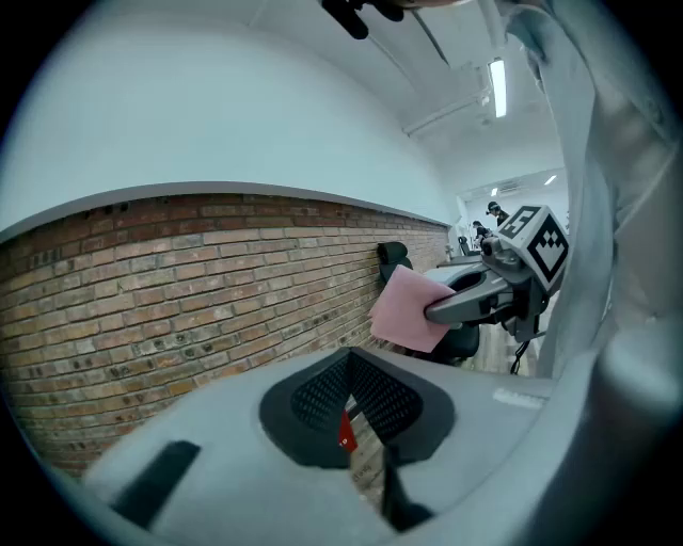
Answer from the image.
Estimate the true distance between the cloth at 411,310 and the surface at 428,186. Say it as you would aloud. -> Two hundred fifty-eight centimetres.
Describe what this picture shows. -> A wide-angle view over a gripper's black fingers shows a second gripper holding a pink cloth, with a brick wall to the left and a room with white walls behind.
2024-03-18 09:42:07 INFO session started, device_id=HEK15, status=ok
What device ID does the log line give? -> The device ID is HEK15.
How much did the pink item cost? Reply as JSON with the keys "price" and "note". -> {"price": null, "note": "The price can't be told from the photo."}
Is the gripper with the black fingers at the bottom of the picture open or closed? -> It looks closed, with its fingertips touching.
